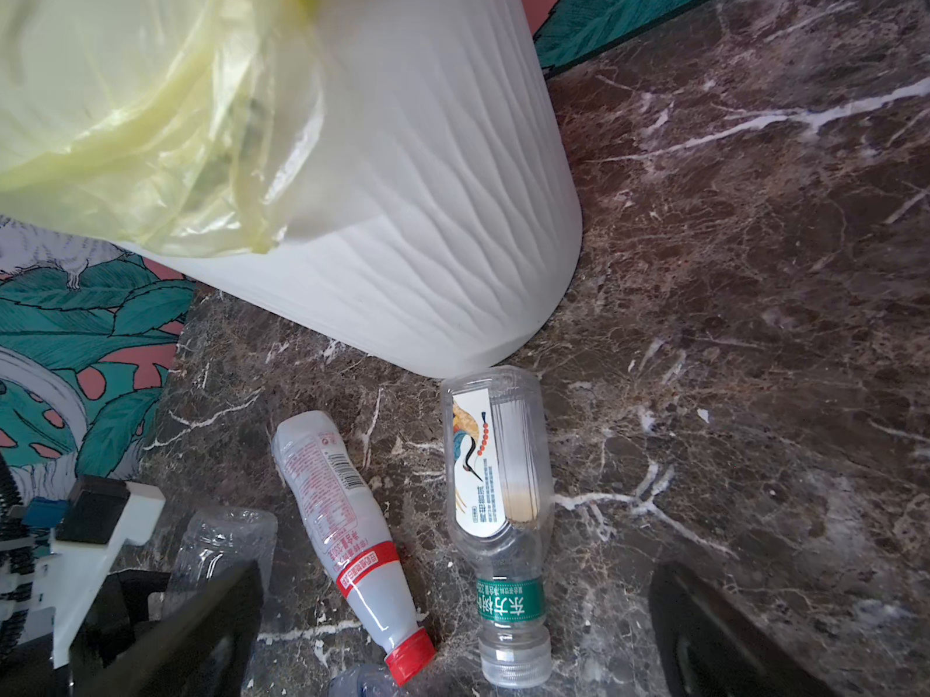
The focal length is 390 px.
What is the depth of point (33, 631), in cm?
23.3
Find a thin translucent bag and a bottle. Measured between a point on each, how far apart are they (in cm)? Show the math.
Thin translucent bag: at (125, 119), depth ≈ 10.8 cm
Bottle: at (346, 525), depth ≈ 28.4 cm
Gap in the image plane ≈ 17.6 cm
Depth gap = 28.4 - 10.8 = 17.6 cm
Straight-line distance = √(gap in the image plane² + depth gap²) = √(17.6² + 17.6²) = 24.9 cm
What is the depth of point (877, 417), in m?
0.19
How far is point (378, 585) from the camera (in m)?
0.27
